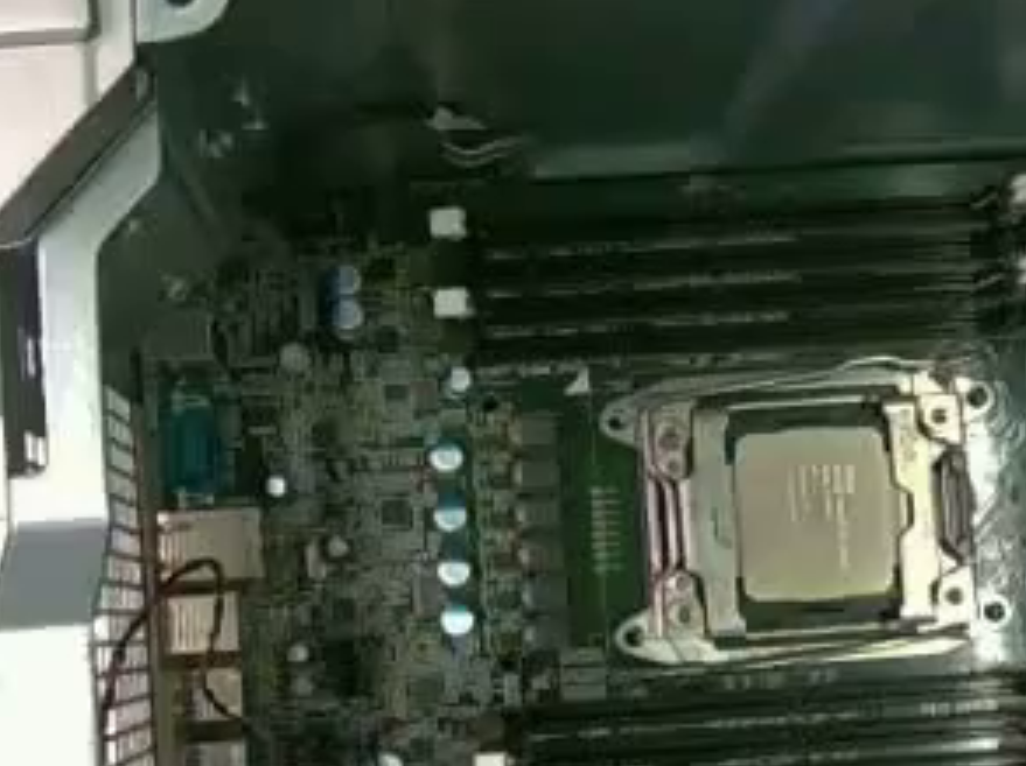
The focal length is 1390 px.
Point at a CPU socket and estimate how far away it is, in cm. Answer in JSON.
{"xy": [803, 494], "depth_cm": 35.2}
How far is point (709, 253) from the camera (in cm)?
36.0
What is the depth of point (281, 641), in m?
0.354
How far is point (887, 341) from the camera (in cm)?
36.0
